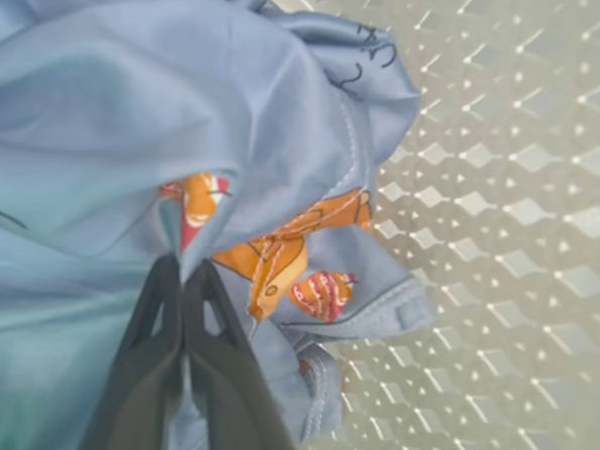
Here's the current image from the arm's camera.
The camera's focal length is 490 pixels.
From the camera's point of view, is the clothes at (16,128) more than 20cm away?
no
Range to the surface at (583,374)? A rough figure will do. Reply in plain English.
Its depth is about 11cm.
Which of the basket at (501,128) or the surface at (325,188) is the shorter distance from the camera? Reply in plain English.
I'd say the surface at (325,188).
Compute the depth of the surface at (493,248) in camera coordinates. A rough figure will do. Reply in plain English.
13cm or so.
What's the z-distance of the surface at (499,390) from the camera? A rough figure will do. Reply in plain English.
About 12cm from the camera.
